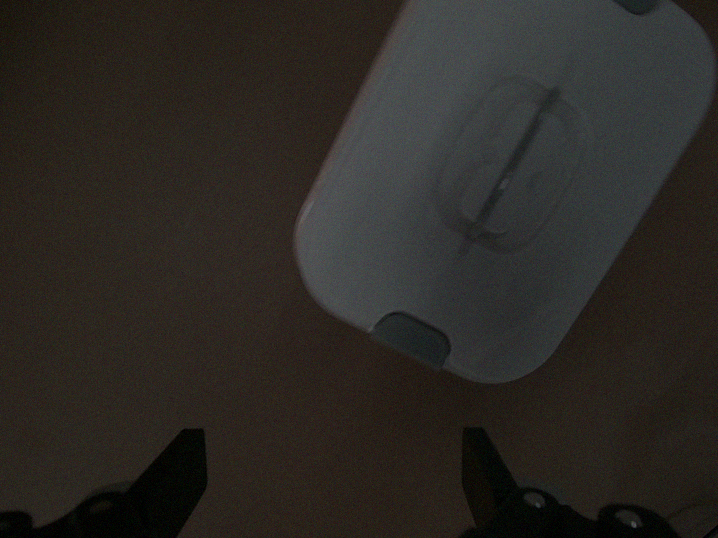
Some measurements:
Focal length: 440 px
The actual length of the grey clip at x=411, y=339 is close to 2.4 inches.
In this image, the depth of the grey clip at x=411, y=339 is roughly 13.0 inches.
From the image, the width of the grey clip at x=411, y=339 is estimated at 1.1 inches.
